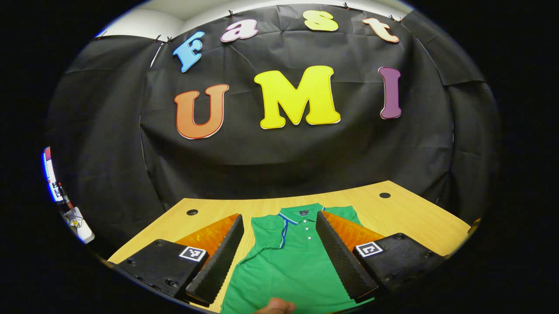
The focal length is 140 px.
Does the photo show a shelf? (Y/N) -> N
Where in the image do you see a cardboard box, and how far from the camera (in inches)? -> Cardboard box not visible
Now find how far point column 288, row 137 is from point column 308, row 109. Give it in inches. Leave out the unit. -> 6.2
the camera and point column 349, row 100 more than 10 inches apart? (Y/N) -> Y
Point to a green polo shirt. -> column 297, row 257
